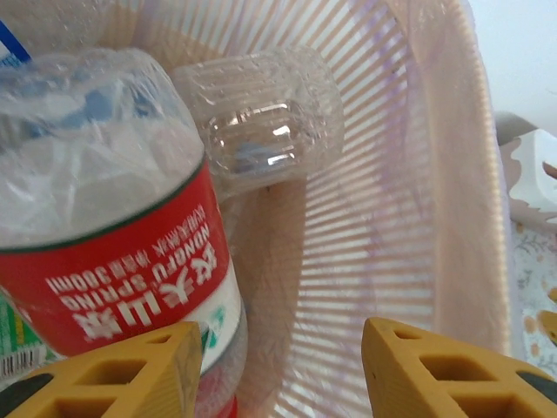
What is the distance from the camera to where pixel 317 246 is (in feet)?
0.54

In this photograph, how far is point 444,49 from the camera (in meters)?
0.12

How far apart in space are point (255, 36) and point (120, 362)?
15.9cm

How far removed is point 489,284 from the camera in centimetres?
9.2

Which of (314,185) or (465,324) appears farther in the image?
(314,185)

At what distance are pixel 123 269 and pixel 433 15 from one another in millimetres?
130

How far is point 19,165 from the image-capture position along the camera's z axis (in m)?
0.07

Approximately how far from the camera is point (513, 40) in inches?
17.02

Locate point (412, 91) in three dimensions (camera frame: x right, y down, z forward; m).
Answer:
(0.052, -0.044, 0.128)

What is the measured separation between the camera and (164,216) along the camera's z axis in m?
0.08

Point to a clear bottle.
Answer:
[262,122]

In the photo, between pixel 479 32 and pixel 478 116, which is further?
pixel 479 32

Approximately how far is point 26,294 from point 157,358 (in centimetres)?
3.6

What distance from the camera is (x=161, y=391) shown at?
6.6 cm

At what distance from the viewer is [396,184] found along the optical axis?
0.428ft

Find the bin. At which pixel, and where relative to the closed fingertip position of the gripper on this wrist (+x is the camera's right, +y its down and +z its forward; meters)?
(391, 218), offset (0.043, -0.031, 0.038)

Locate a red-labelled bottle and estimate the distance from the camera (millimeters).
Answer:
(113, 261), 77 millimeters

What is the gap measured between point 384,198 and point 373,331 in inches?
2.59

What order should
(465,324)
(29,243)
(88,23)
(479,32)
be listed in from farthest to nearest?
(479,32), (88,23), (465,324), (29,243)

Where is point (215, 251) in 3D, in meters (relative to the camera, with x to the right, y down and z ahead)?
(-0.017, 0.012, 0.099)
